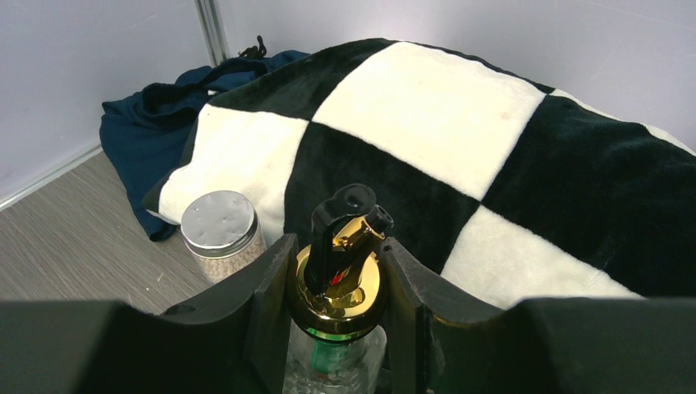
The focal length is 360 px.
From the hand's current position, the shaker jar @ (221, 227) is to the left.
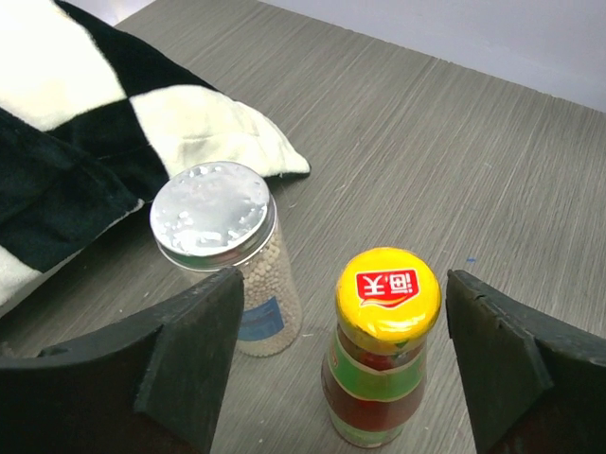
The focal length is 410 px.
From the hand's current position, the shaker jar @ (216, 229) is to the left.
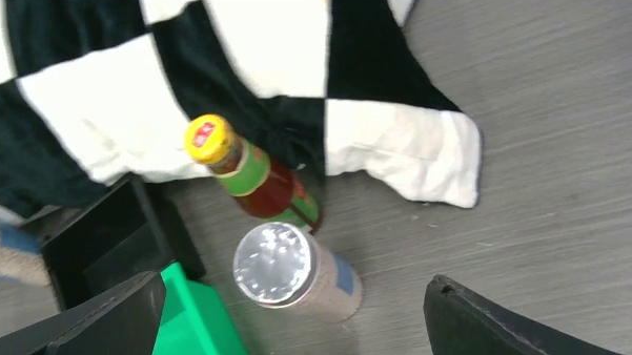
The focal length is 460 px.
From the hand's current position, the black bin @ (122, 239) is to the left.
